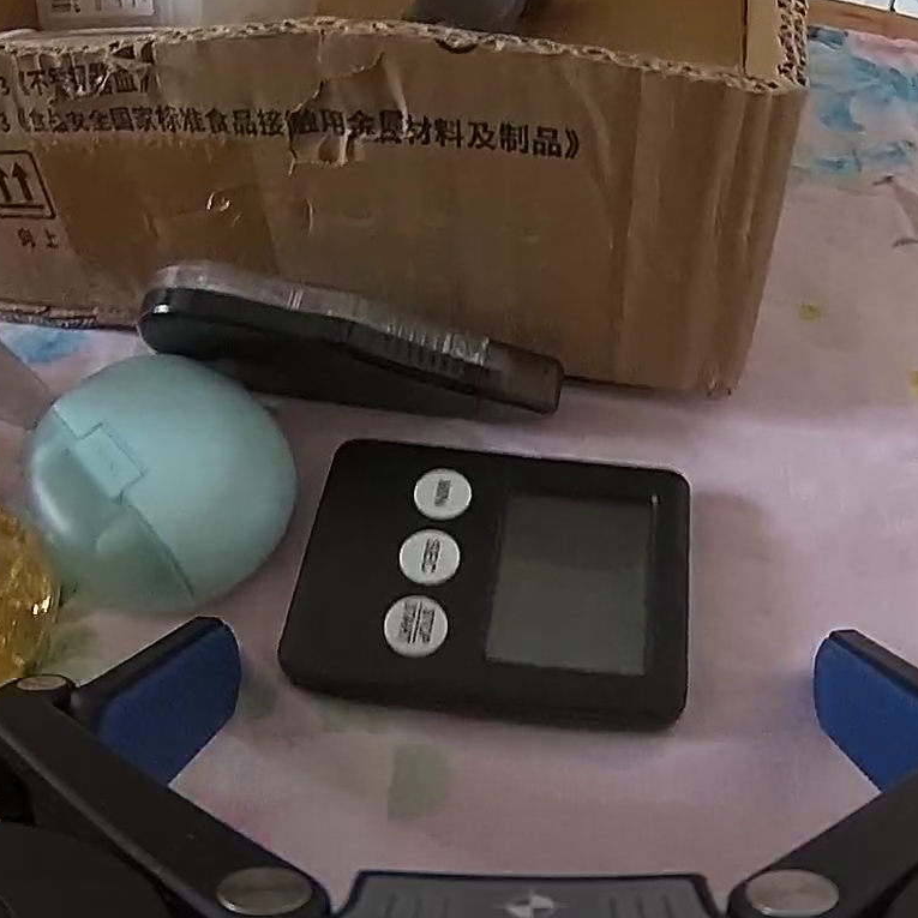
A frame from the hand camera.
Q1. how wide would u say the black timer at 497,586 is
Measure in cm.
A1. 6.8 centimeters.

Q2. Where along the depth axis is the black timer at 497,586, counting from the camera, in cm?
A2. 15.2 centimeters.

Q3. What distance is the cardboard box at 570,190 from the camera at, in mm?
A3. 151 millimeters.

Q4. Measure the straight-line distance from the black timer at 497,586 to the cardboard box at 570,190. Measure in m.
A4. 0.069 meters.

